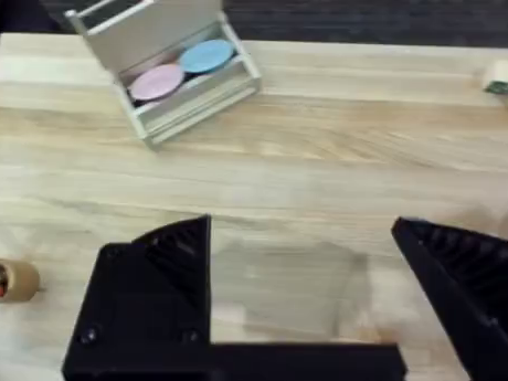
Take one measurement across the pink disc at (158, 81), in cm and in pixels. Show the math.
Actual size: about 8.0 cm
Endpoints: (130, 94), (182, 72)
Size in the image = sqrt((182 - 130)^2 + (94 - 72)^2) = 56 px
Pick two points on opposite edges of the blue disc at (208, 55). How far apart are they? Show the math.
Actual size: about 7.5 cm
Endpoints: (183, 68), (230, 44)
Size in the image = sqrt((230 - 183)^2 + (68 - 44)^2) = 53 px
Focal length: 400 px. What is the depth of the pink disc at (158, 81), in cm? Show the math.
Distance = focal length * actual size / size in the image = 400 * 8.0 / 56 = 57.1 cm
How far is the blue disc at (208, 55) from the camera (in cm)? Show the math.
Distance = focal length * actual size / size in the image = 400 * 7.5 / 53 = 56.6 cm
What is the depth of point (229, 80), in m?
0.576
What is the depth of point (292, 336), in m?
0.506
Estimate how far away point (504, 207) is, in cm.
50.9
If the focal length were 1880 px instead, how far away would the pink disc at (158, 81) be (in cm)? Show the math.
Distance = focal length * actual size / size in the image = 1880 * 8.0 / 56 = 268.6 cm
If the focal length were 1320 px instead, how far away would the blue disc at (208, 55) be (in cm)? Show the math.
Distance = focal length * actual size / size in the image = 1320 * 7.5 / 53 = 186.8 cm
